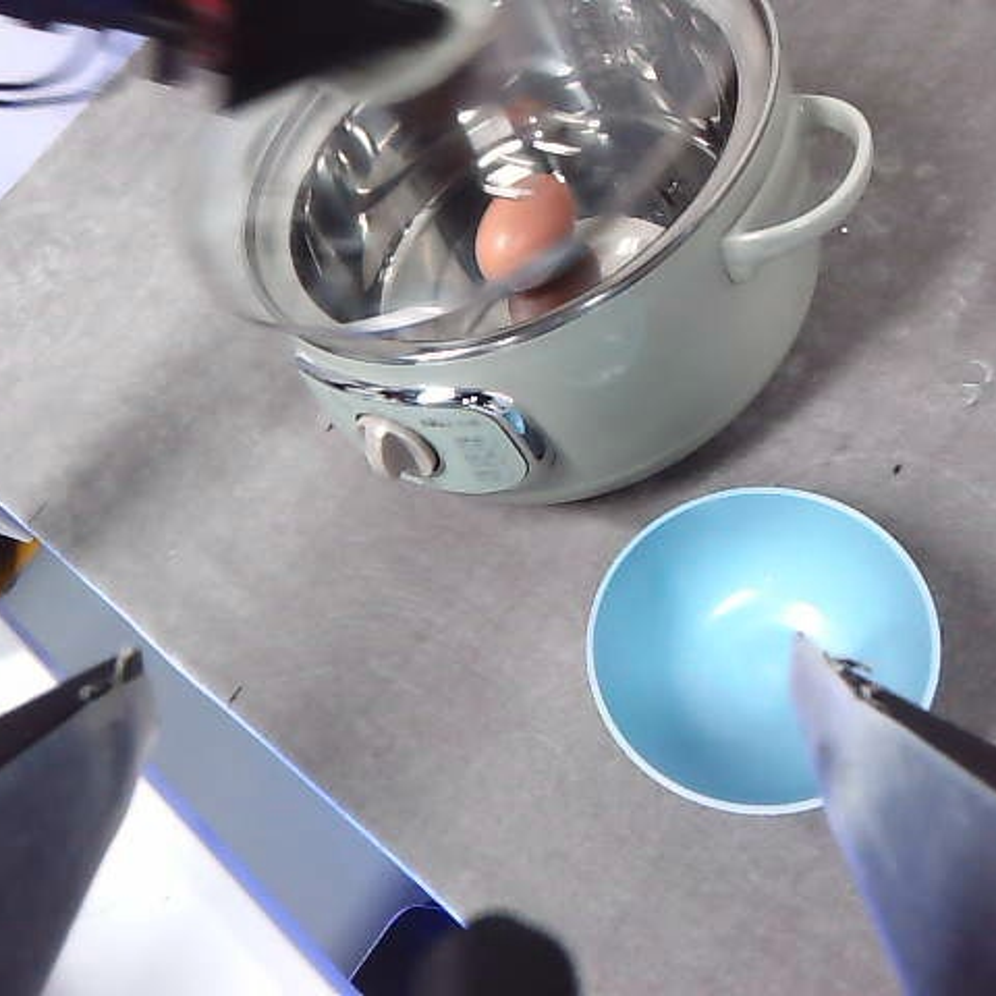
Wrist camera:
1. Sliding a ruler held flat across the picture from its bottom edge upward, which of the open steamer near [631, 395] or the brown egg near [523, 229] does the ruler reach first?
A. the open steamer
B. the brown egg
A
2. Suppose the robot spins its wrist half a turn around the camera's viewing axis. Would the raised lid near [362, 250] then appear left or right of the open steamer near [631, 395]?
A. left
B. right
B
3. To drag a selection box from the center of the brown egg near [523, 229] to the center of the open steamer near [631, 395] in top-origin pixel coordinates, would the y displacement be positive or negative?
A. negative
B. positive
B
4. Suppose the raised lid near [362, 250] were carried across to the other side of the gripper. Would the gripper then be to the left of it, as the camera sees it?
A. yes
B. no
A
